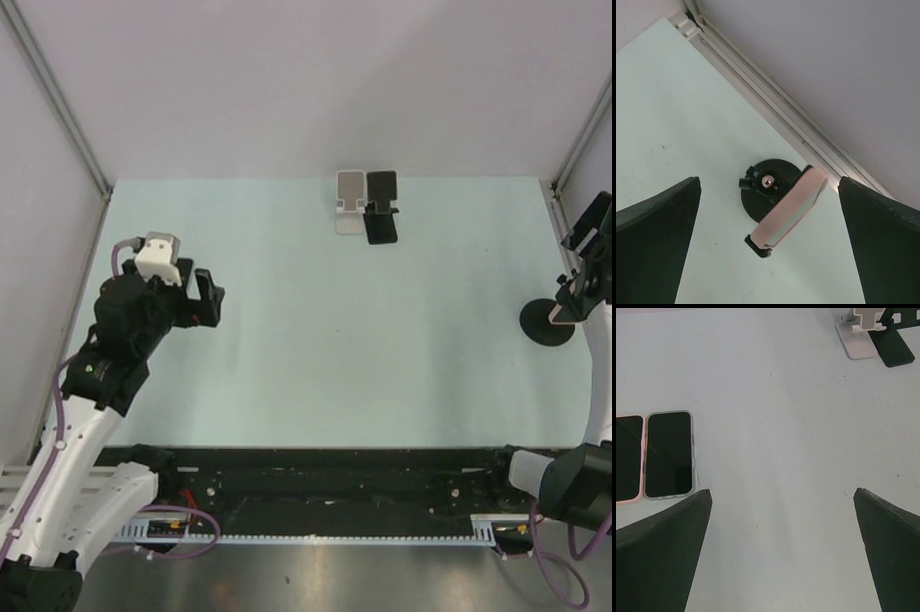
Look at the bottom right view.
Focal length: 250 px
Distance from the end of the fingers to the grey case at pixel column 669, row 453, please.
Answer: 12.1 in.
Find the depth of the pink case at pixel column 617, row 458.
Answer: 15.0 in.
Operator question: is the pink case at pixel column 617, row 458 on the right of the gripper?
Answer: No.
